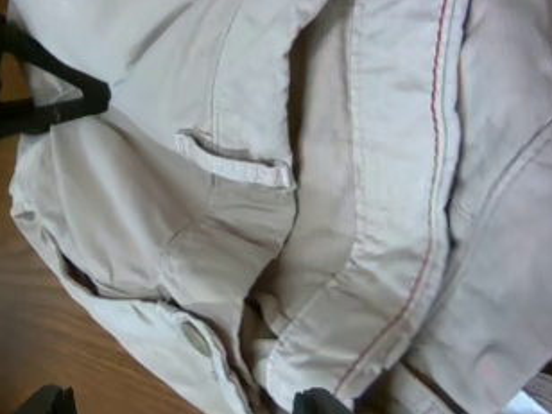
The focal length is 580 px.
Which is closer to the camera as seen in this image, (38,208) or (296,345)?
(296,345)

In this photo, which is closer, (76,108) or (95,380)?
(76,108)

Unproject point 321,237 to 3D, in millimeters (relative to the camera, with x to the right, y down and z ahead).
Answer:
(19, 13, 260)

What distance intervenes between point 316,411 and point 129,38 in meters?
0.235

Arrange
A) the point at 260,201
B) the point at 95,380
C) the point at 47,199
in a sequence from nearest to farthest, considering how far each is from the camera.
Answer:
1. the point at 260,201
2. the point at 47,199
3. the point at 95,380

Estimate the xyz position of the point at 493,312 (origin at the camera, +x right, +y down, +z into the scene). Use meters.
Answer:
(0.074, 0.036, 0.215)

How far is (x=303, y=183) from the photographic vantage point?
10.35 inches

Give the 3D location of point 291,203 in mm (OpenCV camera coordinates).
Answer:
(6, -2, 268)

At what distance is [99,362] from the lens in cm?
38.5

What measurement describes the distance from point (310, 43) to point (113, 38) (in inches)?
3.95

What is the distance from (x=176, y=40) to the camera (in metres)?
0.273

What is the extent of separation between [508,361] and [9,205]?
346 mm

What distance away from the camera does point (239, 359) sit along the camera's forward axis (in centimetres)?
25.8

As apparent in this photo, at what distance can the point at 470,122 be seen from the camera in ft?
0.695

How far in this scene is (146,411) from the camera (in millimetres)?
365

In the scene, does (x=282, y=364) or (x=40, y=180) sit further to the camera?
(x=40, y=180)

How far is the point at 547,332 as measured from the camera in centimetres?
20.6

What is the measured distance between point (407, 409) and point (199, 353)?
3.71 inches

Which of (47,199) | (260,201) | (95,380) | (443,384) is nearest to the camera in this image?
(443,384)

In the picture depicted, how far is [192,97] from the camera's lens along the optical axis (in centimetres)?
27.4

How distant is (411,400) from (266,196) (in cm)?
10.6

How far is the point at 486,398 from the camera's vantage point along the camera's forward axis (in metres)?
0.218

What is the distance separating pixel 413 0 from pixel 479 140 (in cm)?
5.4
